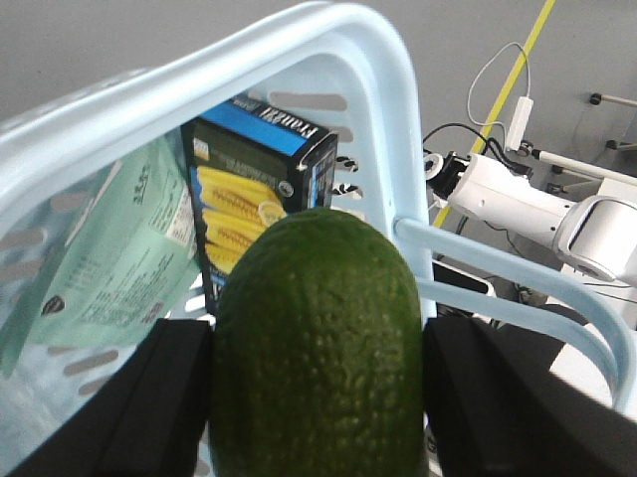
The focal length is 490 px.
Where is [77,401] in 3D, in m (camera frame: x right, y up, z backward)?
(-0.154, -0.116, -0.316)

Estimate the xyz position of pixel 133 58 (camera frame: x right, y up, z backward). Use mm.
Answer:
(-375, 337, -1010)

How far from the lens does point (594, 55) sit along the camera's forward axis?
8.546 feet

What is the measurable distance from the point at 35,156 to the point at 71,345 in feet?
0.655

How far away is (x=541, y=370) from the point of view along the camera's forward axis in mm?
87

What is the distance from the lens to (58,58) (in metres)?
0.921

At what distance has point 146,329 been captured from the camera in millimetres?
328

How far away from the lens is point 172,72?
0.151m

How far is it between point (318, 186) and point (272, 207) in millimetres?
31

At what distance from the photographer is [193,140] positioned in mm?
282

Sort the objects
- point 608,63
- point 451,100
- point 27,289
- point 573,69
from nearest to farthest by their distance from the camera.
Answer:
point 27,289 < point 451,100 < point 573,69 < point 608,63

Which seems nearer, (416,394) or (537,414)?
(537,414)

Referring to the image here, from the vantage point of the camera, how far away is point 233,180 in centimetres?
28.4

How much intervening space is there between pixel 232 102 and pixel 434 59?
156.7 cm

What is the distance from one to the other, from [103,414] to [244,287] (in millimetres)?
38

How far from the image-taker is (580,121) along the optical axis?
273.1 centimetres

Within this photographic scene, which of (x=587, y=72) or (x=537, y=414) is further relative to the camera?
(x=587, y=72)

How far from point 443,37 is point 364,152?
158.9cm

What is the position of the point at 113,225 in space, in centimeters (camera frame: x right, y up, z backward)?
(-10.6, -0.2, -25.8)

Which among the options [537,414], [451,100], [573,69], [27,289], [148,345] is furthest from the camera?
[573,69]

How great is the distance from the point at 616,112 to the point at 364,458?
359.2 centimetres

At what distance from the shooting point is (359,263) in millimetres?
105

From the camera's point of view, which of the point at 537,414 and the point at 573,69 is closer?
the point at 537,414
